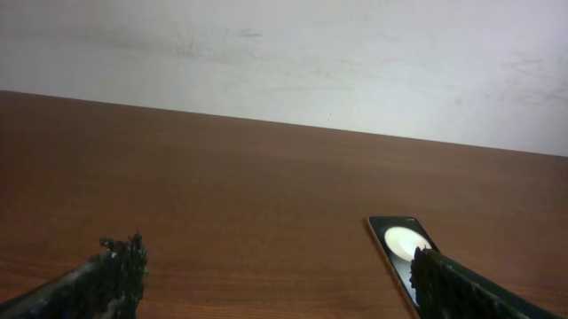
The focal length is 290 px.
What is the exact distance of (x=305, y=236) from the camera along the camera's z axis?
0.35m

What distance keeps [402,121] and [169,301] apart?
1.851 feet

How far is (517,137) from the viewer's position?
653 mm

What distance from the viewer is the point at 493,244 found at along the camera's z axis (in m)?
0.37

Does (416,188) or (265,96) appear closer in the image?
(416,188)

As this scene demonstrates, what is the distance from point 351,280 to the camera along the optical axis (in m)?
0.30

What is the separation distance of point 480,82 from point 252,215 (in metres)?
0.55

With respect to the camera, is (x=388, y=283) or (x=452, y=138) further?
(x=452, y=138)

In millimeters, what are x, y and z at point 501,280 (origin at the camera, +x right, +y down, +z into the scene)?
(246, 137, 323)

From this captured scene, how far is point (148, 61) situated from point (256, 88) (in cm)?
21.7

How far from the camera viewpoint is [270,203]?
391mm

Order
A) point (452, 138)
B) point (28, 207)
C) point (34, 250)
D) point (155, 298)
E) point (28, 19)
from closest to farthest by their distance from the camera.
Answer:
point (155, 298), point (34, 250), point (28, 207), point (28, 19), point (452, 138)

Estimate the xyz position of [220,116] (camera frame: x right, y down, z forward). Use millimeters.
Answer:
(-136, -93, 614)

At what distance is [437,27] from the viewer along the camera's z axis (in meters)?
0.53

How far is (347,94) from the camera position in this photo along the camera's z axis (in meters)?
0.60

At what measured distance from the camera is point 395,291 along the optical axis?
29.3cm

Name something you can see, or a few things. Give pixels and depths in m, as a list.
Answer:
- pale wall (284, 61): 0.564 m

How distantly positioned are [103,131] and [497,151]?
0.81 m
